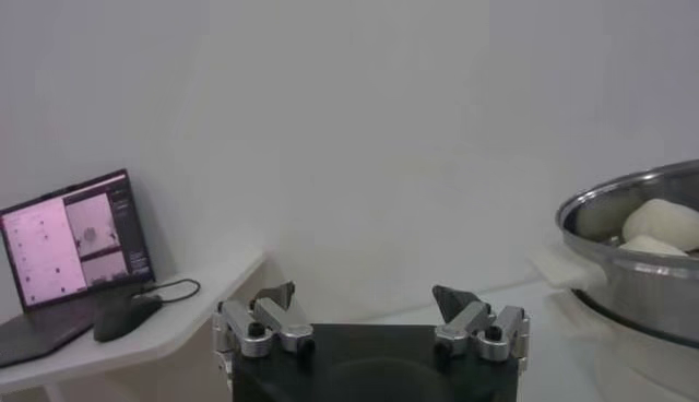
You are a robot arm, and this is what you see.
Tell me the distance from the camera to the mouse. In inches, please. Its depth is about 20.9 inches.
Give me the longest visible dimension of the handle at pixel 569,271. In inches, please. I'd guess 2.6 inches.
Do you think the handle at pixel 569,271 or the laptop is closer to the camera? It's the handle.
